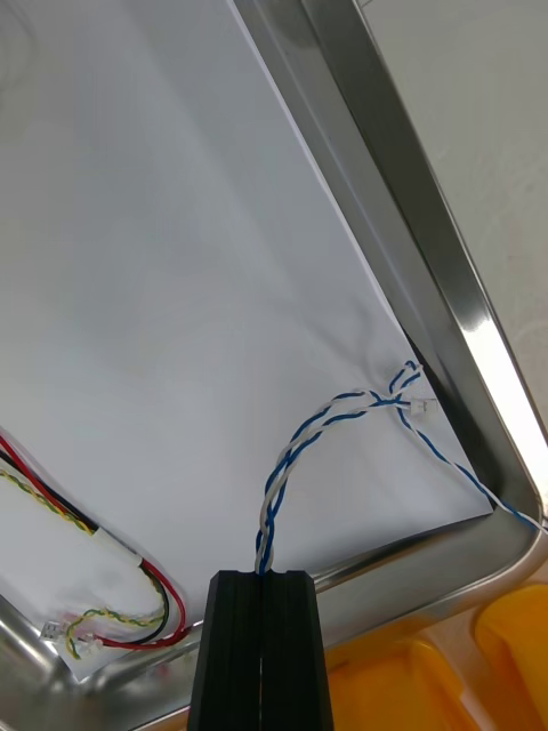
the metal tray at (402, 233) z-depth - 12.3 cm
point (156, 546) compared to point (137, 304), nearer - point (137, 304)
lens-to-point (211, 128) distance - 13.5 cm
